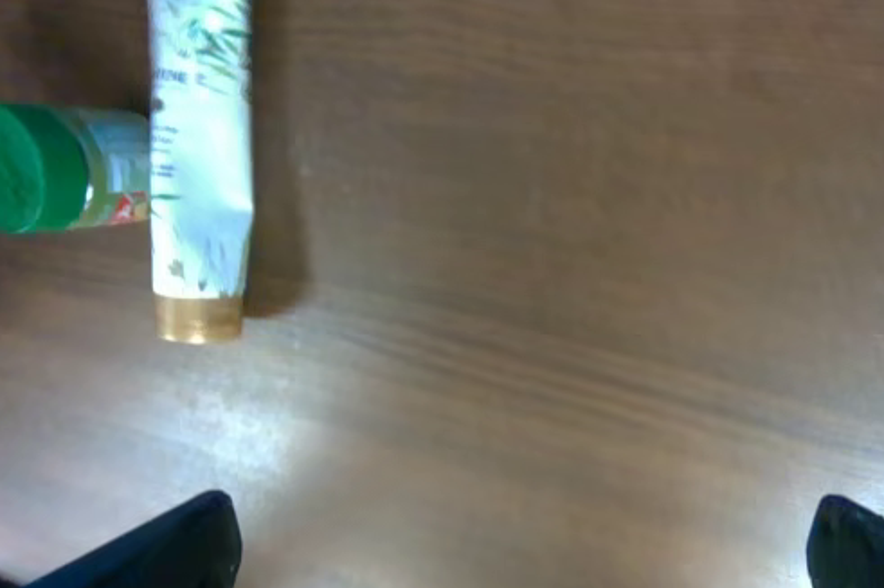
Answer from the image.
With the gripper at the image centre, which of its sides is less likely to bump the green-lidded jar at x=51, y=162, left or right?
right
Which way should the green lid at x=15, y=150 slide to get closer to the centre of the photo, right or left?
right
